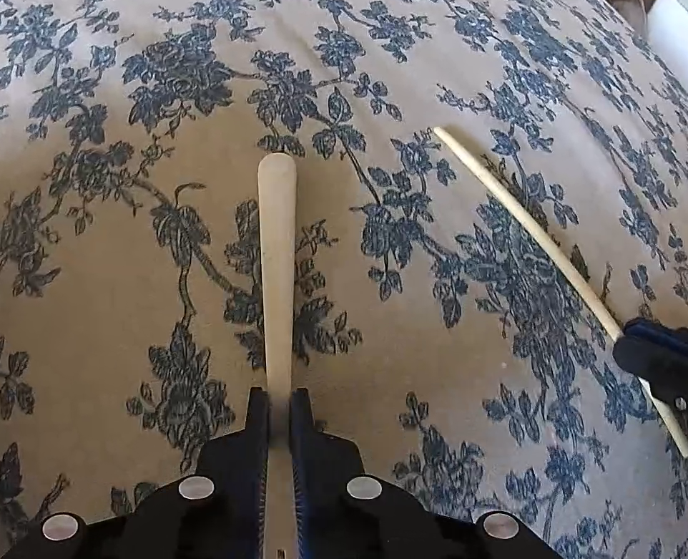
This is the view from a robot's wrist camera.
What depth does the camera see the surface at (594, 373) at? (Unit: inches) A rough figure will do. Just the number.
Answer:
6
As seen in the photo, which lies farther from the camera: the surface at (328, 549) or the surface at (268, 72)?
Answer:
surface at (268, 72)
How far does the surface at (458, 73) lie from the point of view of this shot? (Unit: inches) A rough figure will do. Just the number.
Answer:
8
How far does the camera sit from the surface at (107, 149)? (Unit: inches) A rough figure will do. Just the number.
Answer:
6
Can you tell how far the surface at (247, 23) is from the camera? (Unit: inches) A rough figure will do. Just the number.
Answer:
8
